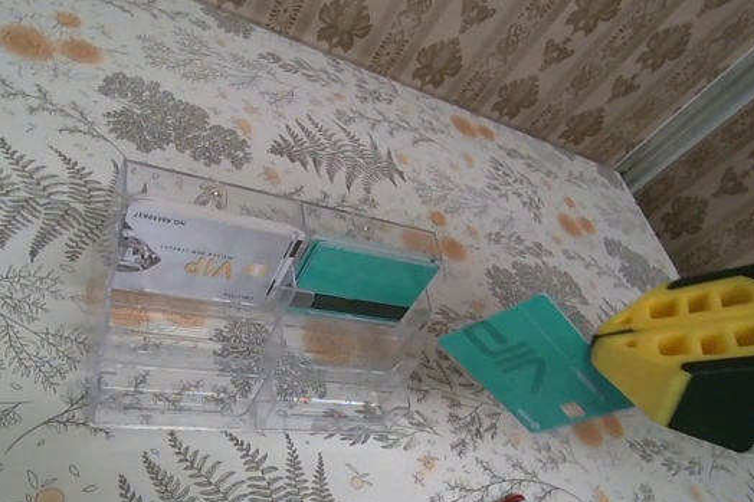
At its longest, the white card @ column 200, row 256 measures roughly 9 cm.
